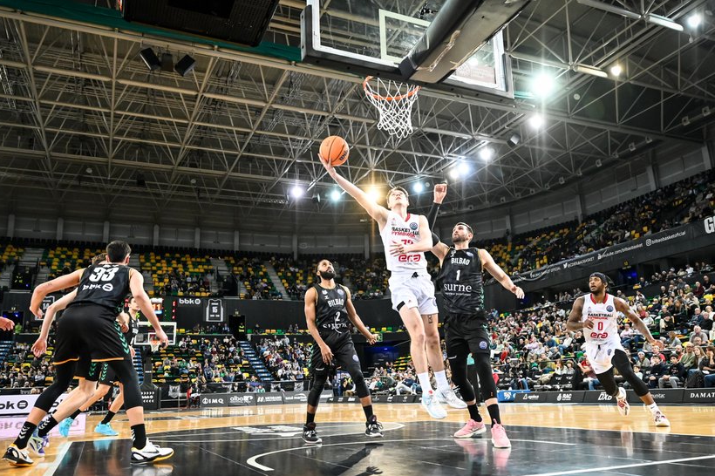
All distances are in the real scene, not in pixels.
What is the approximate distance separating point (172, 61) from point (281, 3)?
171 inches

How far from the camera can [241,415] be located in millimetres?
14159

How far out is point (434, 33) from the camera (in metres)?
7.69

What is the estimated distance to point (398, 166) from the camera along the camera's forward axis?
94.1 ft

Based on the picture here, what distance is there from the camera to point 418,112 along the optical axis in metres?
21.4

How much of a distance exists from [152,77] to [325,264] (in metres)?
17.1

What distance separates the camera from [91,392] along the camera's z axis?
245 inches

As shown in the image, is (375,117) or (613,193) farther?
(613,193)

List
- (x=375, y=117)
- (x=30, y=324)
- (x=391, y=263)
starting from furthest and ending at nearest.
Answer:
(x=30, y=324)
(x=375, y=117)
(x=391, y=263)

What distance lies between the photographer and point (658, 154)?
26944 millimetres

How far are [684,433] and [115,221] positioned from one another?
3516 cm

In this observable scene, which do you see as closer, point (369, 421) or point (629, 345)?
point (369, 421)

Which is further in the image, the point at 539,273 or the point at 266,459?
the point at 539,273

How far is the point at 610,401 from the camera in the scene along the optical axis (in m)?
12.6

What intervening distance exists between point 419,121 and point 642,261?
11.0m

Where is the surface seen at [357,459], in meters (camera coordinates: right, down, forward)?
(0.01, 1.81, 4.40)

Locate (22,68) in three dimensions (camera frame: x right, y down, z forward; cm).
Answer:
(-1072, -541, 1826)

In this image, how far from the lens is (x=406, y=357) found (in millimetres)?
32398

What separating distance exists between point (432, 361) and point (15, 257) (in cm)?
3299

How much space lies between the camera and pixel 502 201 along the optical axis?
109 feet

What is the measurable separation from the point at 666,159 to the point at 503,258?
10131mm

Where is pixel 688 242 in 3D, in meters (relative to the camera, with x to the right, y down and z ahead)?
(12.75, 0.19, 20.66)

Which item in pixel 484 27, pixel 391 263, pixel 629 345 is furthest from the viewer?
pixel 629 345
